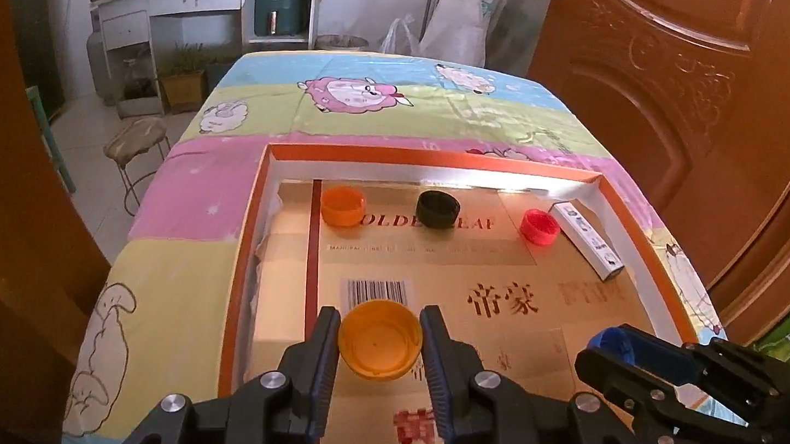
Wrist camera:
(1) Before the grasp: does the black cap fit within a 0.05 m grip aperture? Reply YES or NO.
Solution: YES
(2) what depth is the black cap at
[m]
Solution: around 0.231 m
